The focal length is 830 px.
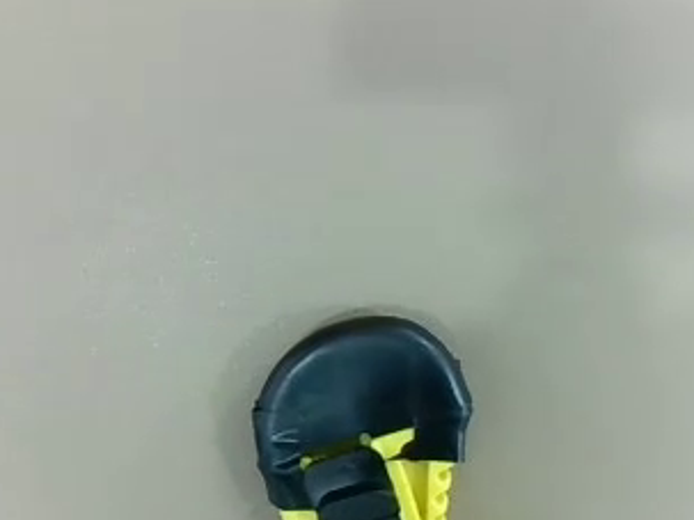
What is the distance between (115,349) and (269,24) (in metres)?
0.062

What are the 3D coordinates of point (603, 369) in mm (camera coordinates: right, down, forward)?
(46, 19, 142)

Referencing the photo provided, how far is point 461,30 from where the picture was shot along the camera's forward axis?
0.444ft

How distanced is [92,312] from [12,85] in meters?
0.043

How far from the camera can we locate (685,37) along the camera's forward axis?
0.444ft

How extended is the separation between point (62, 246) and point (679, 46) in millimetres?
113

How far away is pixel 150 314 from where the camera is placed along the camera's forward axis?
5.54 inches

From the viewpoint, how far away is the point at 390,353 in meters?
0.134

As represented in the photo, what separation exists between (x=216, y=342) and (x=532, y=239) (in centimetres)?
5.7

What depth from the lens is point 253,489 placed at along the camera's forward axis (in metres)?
0.144

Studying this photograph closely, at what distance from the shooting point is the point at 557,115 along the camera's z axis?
0.137m

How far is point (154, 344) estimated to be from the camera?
0.141 meters

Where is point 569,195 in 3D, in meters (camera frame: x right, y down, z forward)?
(0.038, -0.011, 0.139)

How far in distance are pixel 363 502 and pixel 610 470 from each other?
47 millimetres

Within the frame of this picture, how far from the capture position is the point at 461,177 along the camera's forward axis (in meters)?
0.138

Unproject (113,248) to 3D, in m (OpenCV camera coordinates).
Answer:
(-0.040, -0.003, 0.139)

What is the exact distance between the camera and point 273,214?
0.455ft

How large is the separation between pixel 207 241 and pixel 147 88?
0.028 m
